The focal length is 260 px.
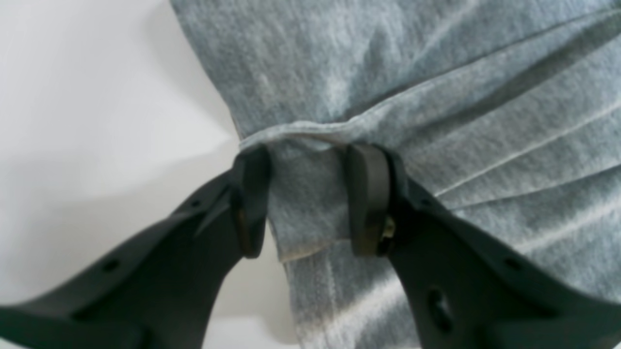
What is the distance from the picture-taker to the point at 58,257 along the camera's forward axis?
0.151m

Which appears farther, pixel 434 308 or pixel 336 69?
pixel 336 69

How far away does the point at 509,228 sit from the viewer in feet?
0.404

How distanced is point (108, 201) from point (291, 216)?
99 mm

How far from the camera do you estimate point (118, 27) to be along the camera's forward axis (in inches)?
4.59

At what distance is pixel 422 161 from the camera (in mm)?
116

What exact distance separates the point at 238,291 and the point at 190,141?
3.37 inches

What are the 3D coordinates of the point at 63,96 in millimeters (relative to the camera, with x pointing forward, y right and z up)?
(126, -122, 39)

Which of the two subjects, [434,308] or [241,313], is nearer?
[434,308]

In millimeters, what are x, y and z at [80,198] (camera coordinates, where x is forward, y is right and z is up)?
(138, -124, -11)

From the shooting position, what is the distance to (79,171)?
0.134m

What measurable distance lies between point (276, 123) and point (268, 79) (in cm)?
1.8

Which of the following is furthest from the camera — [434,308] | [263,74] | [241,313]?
[241,313]

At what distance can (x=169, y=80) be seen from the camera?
12.0 centimetres

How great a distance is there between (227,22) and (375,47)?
0.198ft

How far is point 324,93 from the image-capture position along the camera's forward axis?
0.108 meters

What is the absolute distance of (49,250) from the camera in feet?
0.494

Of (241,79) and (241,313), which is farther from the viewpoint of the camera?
(241,313)

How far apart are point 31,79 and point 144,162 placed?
0.067 meters

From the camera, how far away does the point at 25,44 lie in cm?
12.2

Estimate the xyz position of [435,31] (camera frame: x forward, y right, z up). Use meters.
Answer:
(0.111, 0.051, 0.062)

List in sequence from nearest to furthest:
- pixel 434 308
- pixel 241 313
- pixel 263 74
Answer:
pixel 434 308 → pixel 263 74 → pixel 241 313

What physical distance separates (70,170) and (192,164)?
0.067 metres
